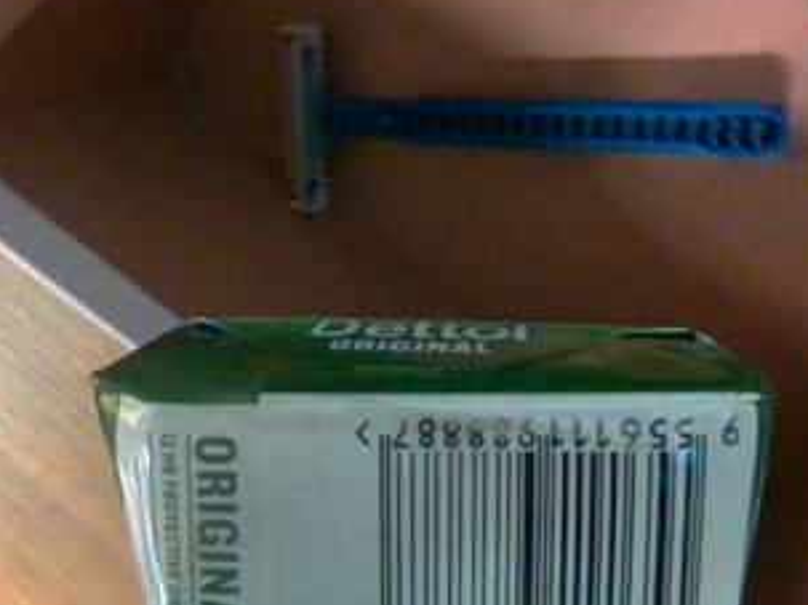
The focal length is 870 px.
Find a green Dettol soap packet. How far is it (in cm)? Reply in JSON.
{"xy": [438, 499], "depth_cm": 6.7}
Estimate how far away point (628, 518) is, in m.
0.066
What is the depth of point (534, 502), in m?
0.066
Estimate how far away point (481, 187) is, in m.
0.216
